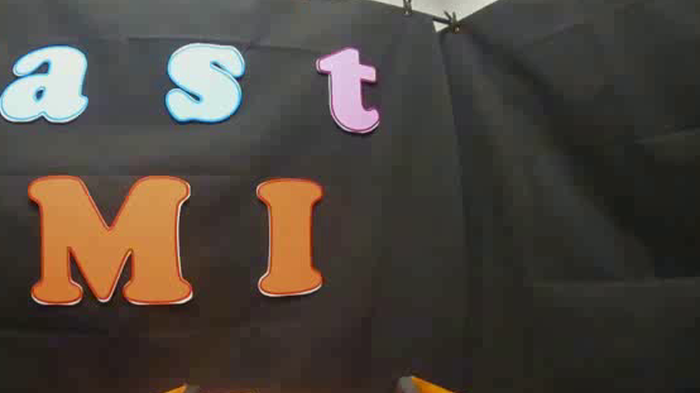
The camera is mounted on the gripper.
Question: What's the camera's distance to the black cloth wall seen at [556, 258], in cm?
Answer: It's roughly 100.0 cm from the lens.

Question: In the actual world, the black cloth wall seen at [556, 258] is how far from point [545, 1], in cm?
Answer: roughly 91.9 cm

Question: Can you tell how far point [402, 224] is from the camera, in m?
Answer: 1.168 m.

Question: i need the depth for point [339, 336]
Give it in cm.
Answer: Estimated at 102.0 cm.

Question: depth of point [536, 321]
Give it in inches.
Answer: That's 39.7 in.

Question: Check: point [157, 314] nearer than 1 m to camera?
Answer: Yes.

